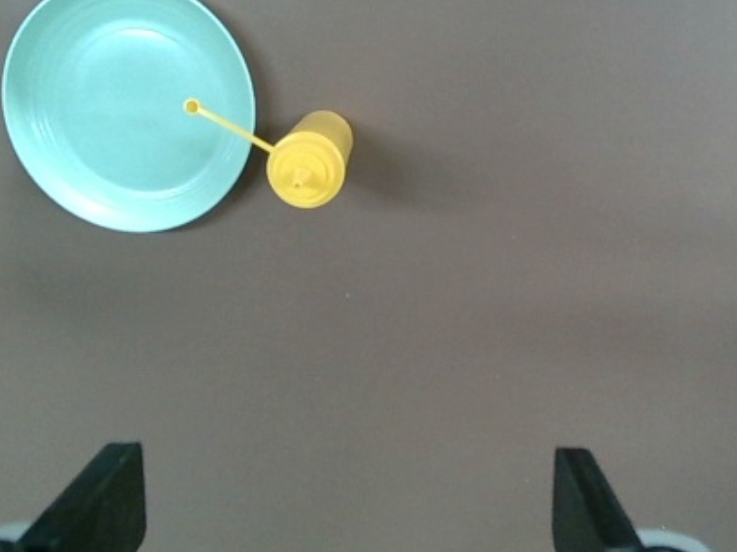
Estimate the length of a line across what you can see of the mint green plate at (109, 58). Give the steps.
Actual size ~ 19.6 cm
Edge pixels: (4, 103), (254, 103)
Apparent size = 254 - 4 = 250 px
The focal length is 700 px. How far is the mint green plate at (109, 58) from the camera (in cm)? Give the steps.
Depth = focal length * actual size / apparent size = 700 * 19.6 / 250 = 54.9 cm
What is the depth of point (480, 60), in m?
0.55
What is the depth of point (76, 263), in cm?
59.6
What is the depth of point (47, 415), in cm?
63.0
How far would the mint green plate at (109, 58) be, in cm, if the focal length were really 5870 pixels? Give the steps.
Depth = focal length * actual size / apparent size = 5870 * 19.6 / 250 = 460.2 cm
